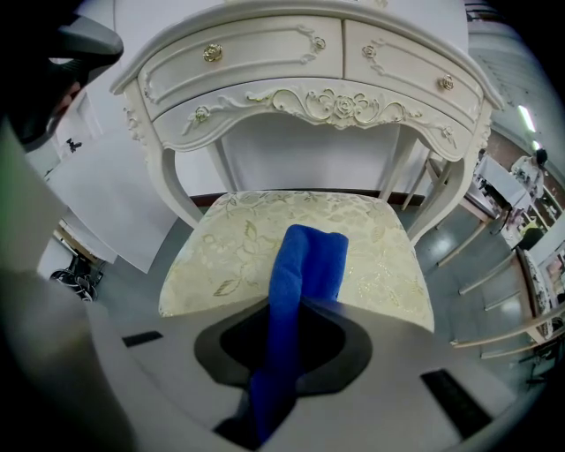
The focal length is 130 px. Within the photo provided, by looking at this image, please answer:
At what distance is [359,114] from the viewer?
0.17m

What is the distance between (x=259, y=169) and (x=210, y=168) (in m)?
0.31

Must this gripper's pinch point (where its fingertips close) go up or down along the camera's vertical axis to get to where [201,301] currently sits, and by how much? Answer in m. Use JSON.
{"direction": "down", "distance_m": 0.020}

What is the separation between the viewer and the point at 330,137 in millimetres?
556

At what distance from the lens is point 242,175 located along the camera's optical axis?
0.74 meters

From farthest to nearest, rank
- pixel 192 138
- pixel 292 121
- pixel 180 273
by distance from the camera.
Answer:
pixel 292 121
pixel 192 138
pixel 180 273

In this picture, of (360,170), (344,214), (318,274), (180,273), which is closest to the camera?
(318,274)

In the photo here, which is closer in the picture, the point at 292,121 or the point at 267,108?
the point at 267,108

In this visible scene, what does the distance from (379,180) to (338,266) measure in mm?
872

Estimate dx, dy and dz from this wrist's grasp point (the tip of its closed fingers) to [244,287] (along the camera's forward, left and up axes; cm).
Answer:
(1.6, 3.3, -0.4)

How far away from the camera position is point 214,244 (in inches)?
6.30

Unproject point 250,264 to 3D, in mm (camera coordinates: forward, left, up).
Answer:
(138, 37, -38)

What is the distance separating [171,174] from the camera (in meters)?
0.29

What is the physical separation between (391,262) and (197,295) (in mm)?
215

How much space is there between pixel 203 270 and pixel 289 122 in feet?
2.20

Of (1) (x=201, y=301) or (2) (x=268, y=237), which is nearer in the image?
(1) (x=201, y=301)

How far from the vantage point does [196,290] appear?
121 mm

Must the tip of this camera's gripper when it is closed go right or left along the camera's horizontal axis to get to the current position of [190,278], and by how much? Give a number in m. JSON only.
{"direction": "left", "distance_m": 0.102}

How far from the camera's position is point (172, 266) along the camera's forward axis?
148 millimetres

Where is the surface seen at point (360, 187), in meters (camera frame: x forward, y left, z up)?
(0.761, -0.483, 0.266)

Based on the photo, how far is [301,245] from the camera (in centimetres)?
11.7

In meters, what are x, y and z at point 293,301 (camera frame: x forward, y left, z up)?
(0.092, -0.007, -0.054)

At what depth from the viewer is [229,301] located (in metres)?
0.11

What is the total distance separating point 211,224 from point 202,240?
1.15 inches

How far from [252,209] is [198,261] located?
0.10 m

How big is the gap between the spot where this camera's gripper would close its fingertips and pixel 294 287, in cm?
1.9

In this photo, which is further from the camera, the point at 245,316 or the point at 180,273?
the point at 180,273
